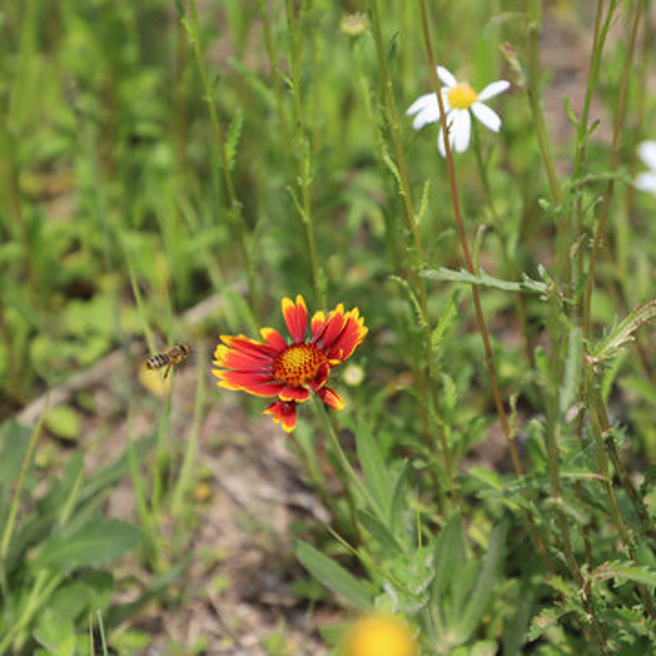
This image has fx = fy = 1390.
How wide is the red and yellow flower at pixel (292, 359), so I know how far to open the claw? Answer in m. Number only. Answer: 0.051
How big is the red petal at pixel (248, 383) along its longest side? Answer in m. Number only. Answer: 0.023
What's the distance from my viewpoint to the red petal at pixel (248, 383)? Answer in m. Number only. Answer: 0.449
how far is the green leaf at pixel (483, 584) from the red petal at pixel (248, 383) in real life
Answer in m. Number only. Answer: 0.117
